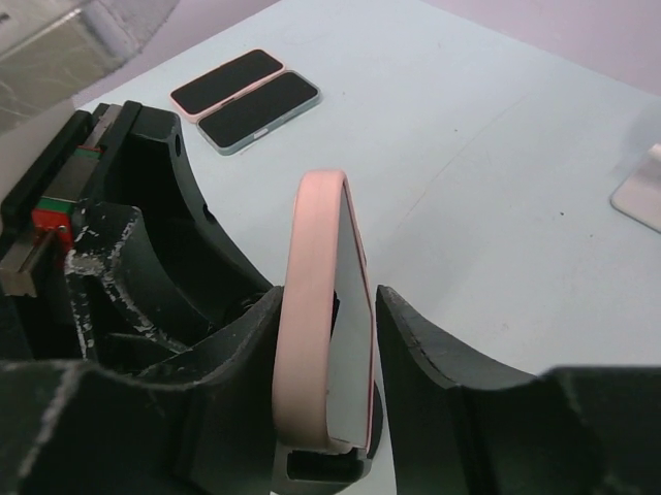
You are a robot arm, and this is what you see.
Prompt: Compute the distance between the fingertips and the pink case near [304, 337]. Answer in centimetres. No need to be exact. Leave out the unit.
Response: 5

Prompt: In this picture, how far from the camera is the pink phone near [324, 353] (centimetres)? No need to be exact. Leave out the unit.
Response: 10

